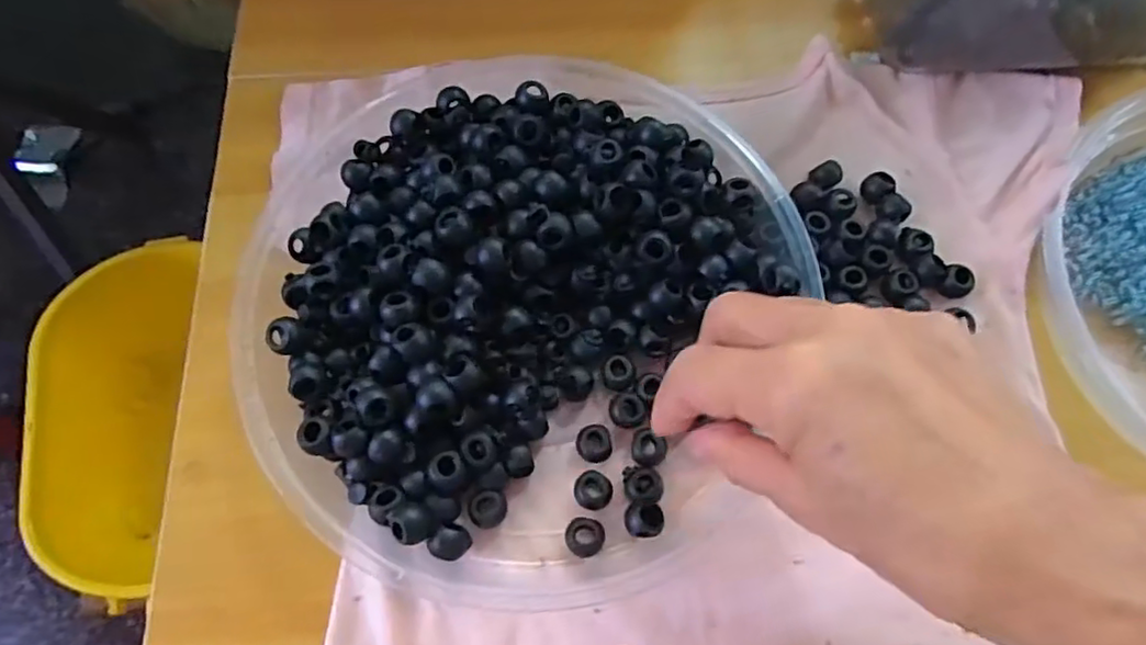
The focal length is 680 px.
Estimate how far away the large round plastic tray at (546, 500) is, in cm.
29.2
